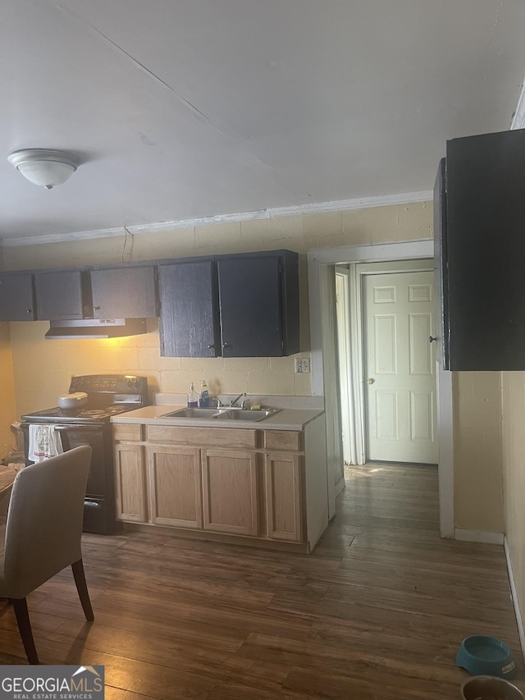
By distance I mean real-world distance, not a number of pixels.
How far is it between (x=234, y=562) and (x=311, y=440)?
939mm

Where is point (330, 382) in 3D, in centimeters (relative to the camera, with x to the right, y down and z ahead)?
(53, 26, 418)

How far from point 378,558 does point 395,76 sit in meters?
2.76

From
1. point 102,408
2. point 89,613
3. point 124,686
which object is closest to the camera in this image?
point 124,686

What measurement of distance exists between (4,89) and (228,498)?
2.71m

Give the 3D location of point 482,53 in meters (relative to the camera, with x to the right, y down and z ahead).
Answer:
(0.72, -0.96, 1.73)

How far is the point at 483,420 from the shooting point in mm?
3531

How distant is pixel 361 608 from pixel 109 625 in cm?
132

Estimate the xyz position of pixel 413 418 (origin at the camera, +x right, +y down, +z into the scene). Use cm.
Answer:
(152, 69, 537)

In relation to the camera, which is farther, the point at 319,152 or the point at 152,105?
the point at 319,152

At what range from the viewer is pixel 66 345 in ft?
15.8

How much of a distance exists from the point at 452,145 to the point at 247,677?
7.42ft

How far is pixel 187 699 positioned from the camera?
2.21 meters

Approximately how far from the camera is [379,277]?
17.5 feet

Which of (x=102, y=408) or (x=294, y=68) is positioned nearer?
(x=294, y=68)

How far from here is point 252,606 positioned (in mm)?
2918

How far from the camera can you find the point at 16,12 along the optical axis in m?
1.42

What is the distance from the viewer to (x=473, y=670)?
2254mm

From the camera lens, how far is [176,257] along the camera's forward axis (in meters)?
4.33

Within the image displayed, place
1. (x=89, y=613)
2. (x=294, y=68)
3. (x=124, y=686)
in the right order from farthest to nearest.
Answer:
(x=89, y=613) → (x=124, y=686) → (x=294, y=68)

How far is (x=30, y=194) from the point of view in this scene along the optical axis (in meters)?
3.30

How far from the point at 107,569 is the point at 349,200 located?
9.67 feet
